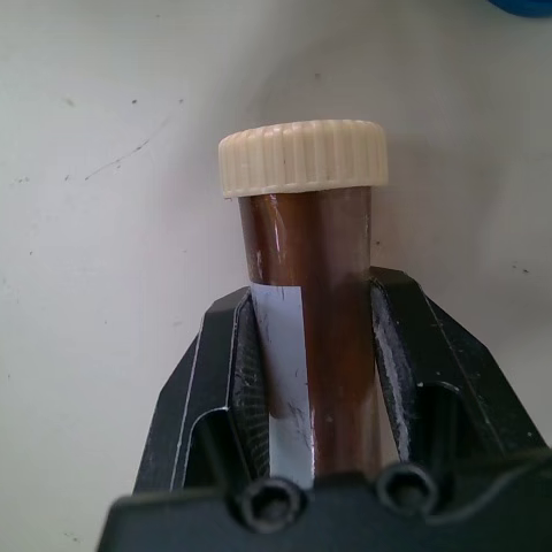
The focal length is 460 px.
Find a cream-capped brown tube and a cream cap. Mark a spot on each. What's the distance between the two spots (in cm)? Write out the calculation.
Cream-capped brown tube: pixel (303, 177), depth: about 7.8 cm
Cream cap: pixel (309, 155), depth: about 7.8 cm
Difference in the image plane: about 0.4 cm
Depth difference = 7.8 - 7.8 = 0.0 cm
Straight-line distance = sqrt(difference in the image plane^2 + depth difference^2) = sqrt(0.4^2 + 0.0^2) = 0.4 cm
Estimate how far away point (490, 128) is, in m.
0.097
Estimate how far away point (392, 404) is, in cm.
8.1
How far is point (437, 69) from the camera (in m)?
0.096
